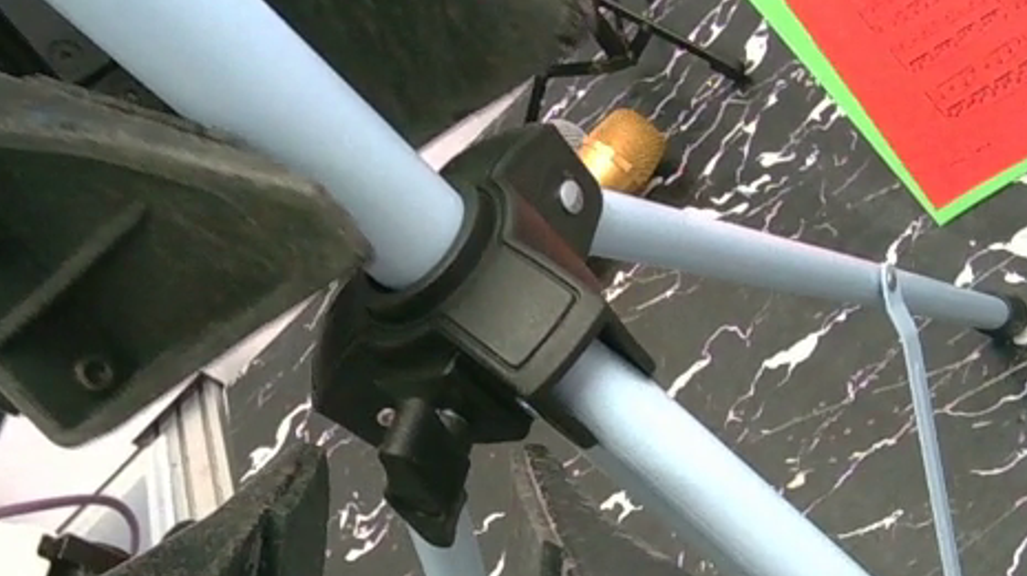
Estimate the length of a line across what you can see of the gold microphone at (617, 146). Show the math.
Physical size ≈ 4.7 cm
Opposite edges: (596, 125), (651, 179)
Size in the image = √((651 - 596)² + (179 - 125)²) = 77 px
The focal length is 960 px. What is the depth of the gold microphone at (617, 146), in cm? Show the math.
Distance = focal length × physical size / size in the image = 960 × 4.7 / 77 = 58.6 cm
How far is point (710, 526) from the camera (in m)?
0.154
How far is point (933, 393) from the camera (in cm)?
40.2
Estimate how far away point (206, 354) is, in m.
0.151
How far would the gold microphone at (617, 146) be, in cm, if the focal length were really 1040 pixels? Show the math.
Distance = focal length × physical size / size in the image = 1040 × 4.7 / 77 = 63.5 cm
